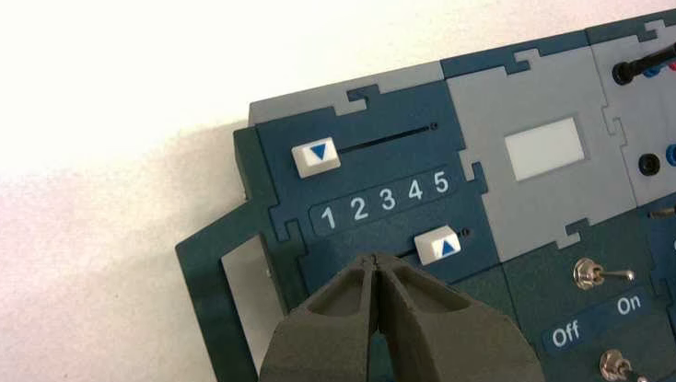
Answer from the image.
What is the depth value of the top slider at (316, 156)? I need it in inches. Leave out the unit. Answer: 6.7
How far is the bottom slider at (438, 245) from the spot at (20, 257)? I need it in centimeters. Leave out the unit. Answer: 23.2
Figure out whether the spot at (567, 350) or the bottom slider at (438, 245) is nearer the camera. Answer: bottom slider at (438, 245)
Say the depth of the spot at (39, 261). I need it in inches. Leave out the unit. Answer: 9.1
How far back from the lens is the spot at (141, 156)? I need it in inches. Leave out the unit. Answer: 9.8
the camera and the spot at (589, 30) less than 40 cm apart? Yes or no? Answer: yes
